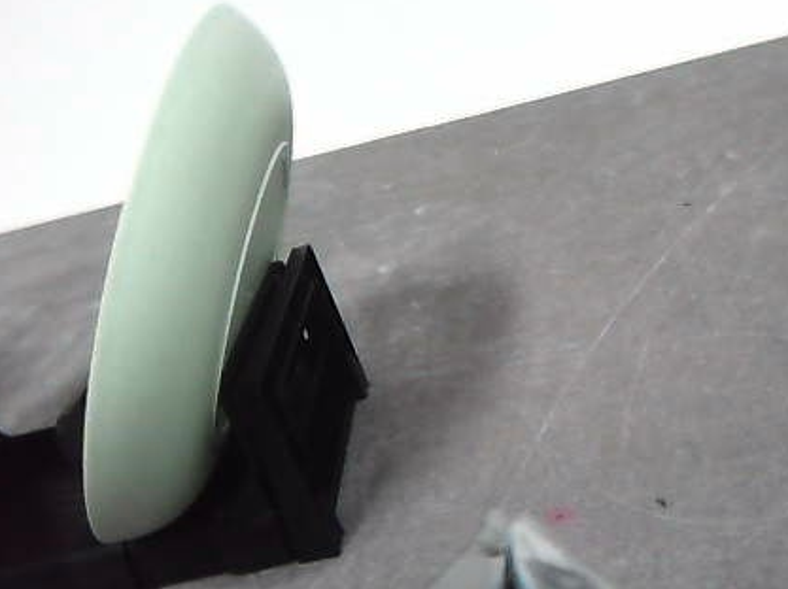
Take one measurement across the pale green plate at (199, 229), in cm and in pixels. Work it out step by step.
True size ≈ 17.5 cm
Edges: (107, 540), (257, 33)
Size in pixels = √((257 − 107)² + (540 − 33)²) = 529 px
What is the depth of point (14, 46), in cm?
68.9
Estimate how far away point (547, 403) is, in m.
0.36
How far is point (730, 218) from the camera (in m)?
0.46
